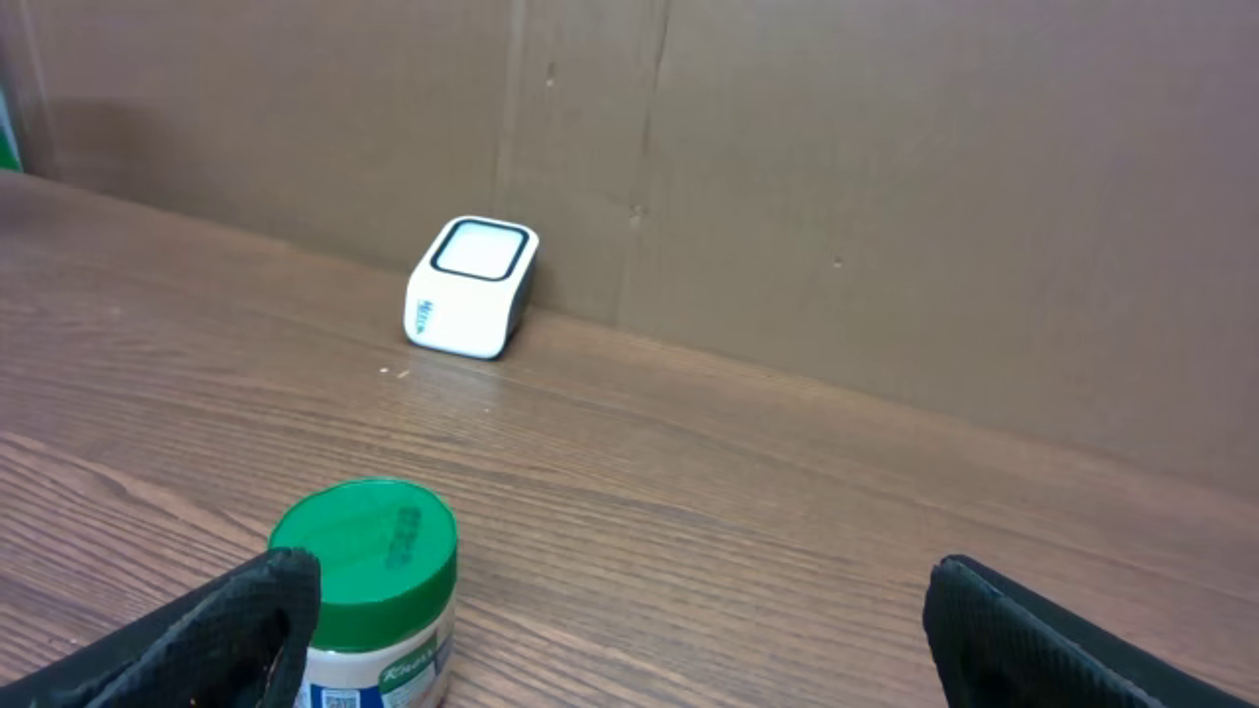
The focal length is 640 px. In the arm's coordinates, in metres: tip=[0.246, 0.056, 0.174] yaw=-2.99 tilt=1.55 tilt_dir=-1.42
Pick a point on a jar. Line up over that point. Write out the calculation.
Jar: at (378, 531)
Going straight down, the gripper lands: below the picture
Offset right in the picture ≈ -0.076 m
Offset up in the picture ≈ 0.113 m
Picture right, in the arm's axes = (cos(yaw), sin(yaw)) = (cos(-2.99), sin(-2.99)) = (-0.989, -0.151)
Picture up, in the arm's axes = (-sin(yaw), cos(yaw)) = (0.151, -0.989)
Move = offset right · picture right + offset up · picture up = -0.076 · (-0.989, -0.151) + 0.113 · (0.151, -0.989) = (0.092, -0.100) m
Goal = tip + move = (0.246, 0.056) + (0.092, -0.100) = (0.338, -0.044) m
Distance to move = √(0.092² + (-0.100)²) = 0.136 m
Already lined up (within 0.02 m)? 0.136 ≥ 0.02, so no
